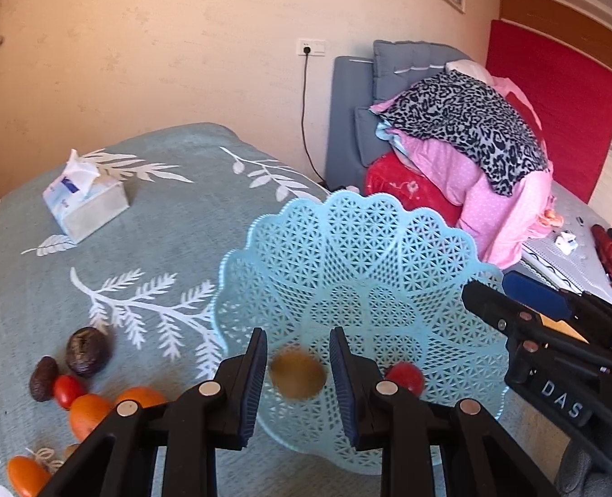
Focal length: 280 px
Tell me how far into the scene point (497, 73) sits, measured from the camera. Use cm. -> Somewhere near 225.5 cm.
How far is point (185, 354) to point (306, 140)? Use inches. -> Roughly 57.6 in.
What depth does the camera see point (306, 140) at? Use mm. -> Its depth is about 1476 mm.
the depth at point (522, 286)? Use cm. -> About 14.7 cm.
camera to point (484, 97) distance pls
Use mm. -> Point (484, 97) sits about 1059 mm away.
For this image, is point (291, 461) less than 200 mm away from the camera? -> yes
